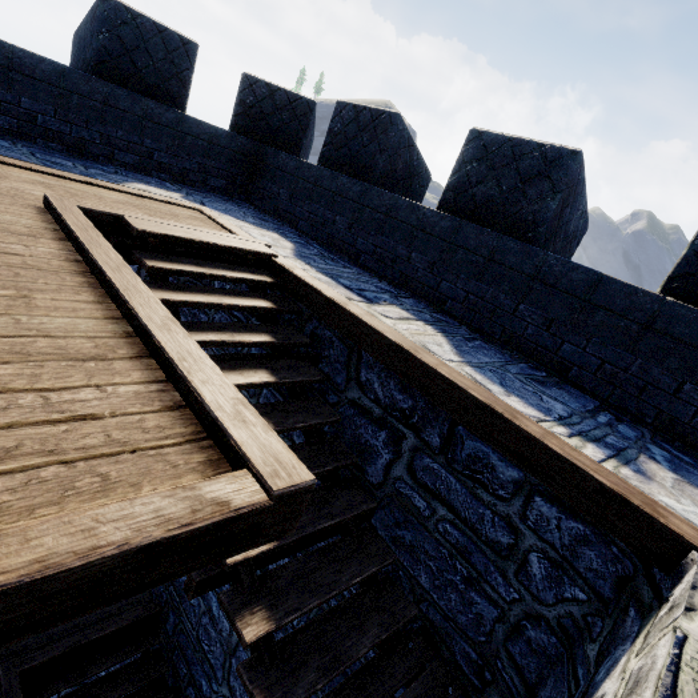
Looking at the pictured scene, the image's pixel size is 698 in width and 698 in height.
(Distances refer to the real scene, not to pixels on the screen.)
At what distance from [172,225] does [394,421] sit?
8.66ft

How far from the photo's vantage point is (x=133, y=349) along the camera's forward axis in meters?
1.82

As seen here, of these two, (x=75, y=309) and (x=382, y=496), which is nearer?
(x=75, y=309)

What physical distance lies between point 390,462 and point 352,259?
10.5 feet

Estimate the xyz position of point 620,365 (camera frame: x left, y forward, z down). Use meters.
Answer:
(-2.36, 3.82, 0.15)

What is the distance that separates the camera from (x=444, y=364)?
10.3ft

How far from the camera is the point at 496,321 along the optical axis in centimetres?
457

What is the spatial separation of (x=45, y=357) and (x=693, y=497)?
11.6 feet

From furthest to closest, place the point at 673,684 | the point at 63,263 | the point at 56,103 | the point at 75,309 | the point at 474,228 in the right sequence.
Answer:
the point at 56,103, the point at 474,228, the point at 63,263, the point at 75,309, the point at 673,684

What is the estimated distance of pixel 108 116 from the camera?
5.83 m

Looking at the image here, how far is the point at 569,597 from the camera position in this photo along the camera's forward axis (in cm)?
267

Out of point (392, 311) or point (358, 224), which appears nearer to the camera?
point (392, 311)

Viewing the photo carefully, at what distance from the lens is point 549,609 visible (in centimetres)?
277

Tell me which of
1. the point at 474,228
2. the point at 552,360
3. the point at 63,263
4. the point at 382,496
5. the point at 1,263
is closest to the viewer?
the point at 1,263

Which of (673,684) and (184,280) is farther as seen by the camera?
(184,280)

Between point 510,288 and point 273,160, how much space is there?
4728mm

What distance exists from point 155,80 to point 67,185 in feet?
10.6

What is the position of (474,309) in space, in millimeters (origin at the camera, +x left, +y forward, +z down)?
(-1372, 4735, -427)

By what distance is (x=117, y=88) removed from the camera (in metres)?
5.75

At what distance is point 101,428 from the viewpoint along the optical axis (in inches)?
52.3

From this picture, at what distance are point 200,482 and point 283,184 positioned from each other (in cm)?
659

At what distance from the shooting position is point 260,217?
669 cm

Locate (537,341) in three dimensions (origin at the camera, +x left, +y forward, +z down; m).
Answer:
(-1.85, 4.29, -0.07)
